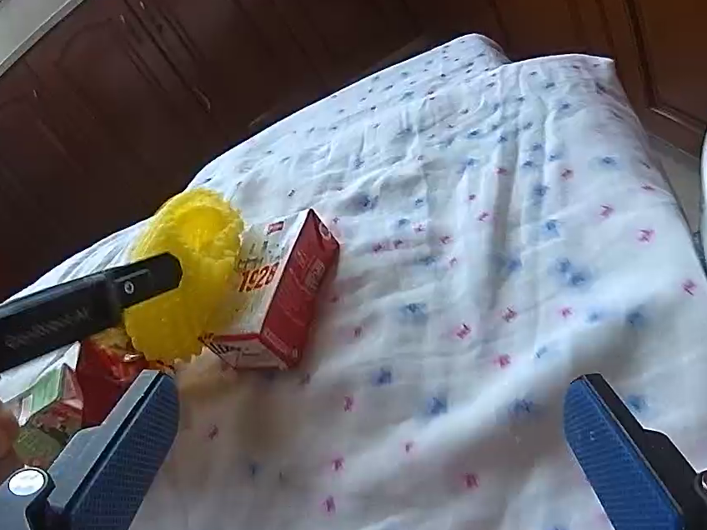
the red box @ [284, 264] maximum length	0.087 m
